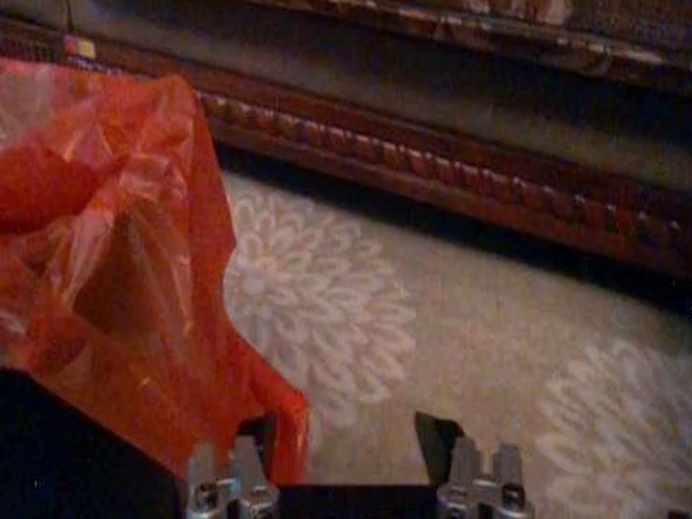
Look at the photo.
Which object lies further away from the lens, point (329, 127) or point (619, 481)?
point (329, 127)
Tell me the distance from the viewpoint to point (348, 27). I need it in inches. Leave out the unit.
24.8
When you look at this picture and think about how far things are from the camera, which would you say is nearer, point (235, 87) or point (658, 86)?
point (658, 86)
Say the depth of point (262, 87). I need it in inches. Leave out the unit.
27.2
